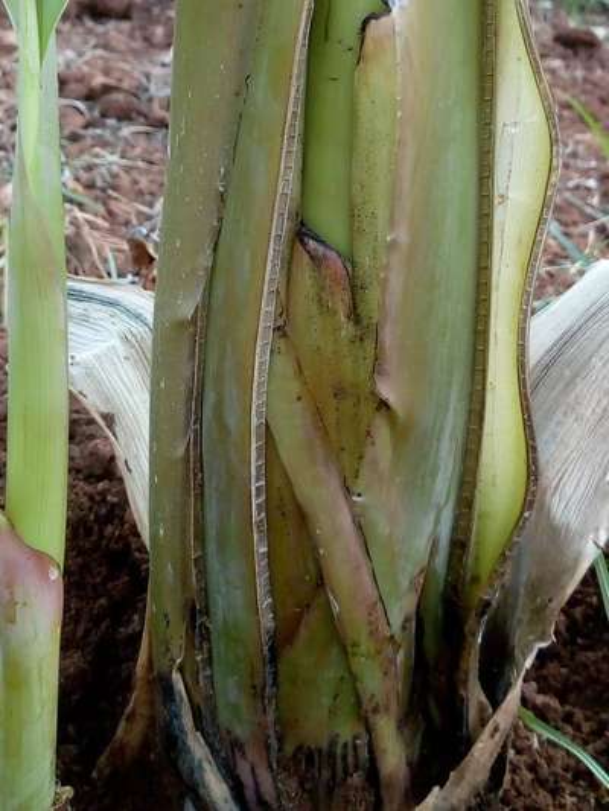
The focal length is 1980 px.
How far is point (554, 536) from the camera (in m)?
0.997
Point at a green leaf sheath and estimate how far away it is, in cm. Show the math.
Location: (341, 563)
Edge pixels: (277, 335), (396, 805)
Apparent span = √((396 − 277)² + (805 − 335)²) = 485 px
Physical span ≈ 22.0 cm
Distance from the camera = focal length × physical span ÷ apparent span = 1980 × 22.0 ÷ 485 = 89.8 cm
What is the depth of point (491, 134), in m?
0.870
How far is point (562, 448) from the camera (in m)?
1.007
